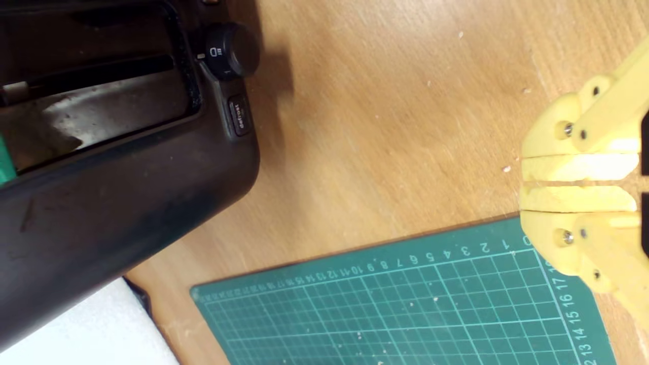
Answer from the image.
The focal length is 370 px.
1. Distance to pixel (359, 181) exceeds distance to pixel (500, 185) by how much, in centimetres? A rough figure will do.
Approximately 5 centimetres.
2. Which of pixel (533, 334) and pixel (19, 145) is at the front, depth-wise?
Pixel (19, 145) sits closer.
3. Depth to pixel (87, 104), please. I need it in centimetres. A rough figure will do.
It's roughly 19 centimetres from the lens.
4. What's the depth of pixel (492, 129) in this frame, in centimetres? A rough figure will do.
Depth: 24 centimetres.
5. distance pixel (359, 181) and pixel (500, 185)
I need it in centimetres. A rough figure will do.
Somewhere around 10 centimetres.
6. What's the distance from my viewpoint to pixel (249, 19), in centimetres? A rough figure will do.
The depth is 30 centimetres.
